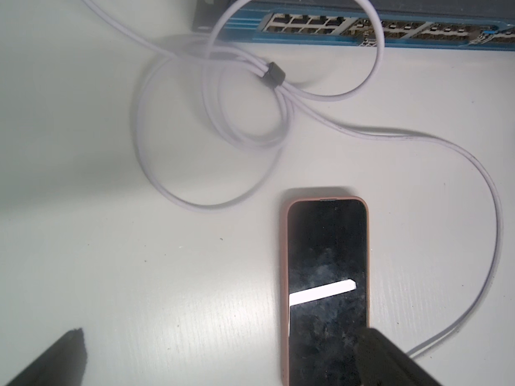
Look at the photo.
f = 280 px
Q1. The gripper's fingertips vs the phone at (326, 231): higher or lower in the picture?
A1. lower

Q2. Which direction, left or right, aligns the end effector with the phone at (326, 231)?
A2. right

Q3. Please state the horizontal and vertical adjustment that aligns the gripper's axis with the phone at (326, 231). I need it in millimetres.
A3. 84 to the right, then 47 down

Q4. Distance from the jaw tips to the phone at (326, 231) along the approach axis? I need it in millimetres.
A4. 121

